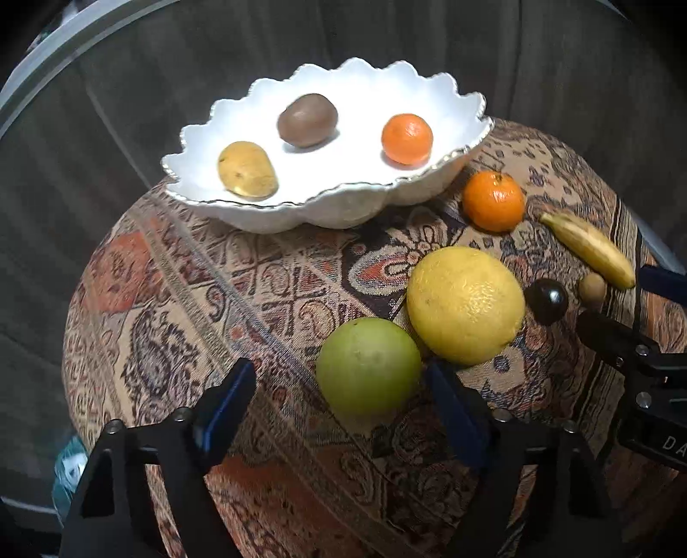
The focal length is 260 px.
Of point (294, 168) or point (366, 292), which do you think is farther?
point (294, 168)

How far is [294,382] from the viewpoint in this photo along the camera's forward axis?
137mm

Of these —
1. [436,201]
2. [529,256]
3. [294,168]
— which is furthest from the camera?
[294,168]

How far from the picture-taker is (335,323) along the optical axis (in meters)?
0.153

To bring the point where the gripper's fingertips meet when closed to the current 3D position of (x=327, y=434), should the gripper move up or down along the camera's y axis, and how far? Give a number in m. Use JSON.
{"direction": "down", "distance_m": 0.038}

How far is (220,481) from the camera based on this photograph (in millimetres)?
109

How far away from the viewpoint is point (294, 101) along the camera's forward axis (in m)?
0.208

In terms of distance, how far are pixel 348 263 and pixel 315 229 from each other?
0.034 m

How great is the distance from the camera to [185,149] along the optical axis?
7.58 inches

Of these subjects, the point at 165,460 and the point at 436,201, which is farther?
the point at 436,201

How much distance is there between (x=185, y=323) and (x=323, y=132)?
206 mm

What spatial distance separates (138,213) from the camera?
0.256m

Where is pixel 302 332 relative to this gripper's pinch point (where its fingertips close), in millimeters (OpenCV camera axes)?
(-22, -11, 21)

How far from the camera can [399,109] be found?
238 mm

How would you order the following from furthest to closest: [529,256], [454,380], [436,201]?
[436,201] > [529,256] > [454,380]

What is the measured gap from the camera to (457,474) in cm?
9.9

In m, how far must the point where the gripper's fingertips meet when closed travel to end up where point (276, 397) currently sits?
0.042

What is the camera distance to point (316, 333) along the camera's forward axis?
151 millimetres

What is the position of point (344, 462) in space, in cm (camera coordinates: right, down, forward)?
(0.2, 8.6, 11.2)

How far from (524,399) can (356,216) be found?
13.8 cm

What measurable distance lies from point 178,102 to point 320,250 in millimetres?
372

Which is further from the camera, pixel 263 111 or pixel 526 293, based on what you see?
pixel 263 111

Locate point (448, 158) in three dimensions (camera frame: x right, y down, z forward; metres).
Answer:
(0.054, -0.067, 0.113)

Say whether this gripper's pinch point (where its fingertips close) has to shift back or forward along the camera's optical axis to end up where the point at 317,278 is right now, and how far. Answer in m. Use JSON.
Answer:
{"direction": "forward", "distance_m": 0.038}

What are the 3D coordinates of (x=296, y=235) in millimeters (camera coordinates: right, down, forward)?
(-31, -39, 182)

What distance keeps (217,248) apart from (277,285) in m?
0.071

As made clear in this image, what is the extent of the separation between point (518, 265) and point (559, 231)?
5.5 centimetres
